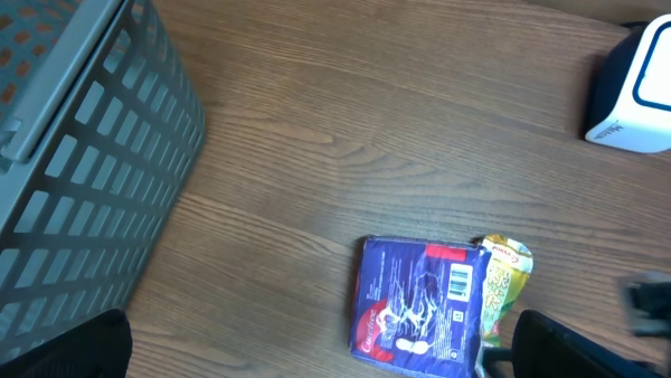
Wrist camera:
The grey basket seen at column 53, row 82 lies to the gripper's left.
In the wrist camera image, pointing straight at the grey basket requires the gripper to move up.
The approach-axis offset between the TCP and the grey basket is 118 mm.
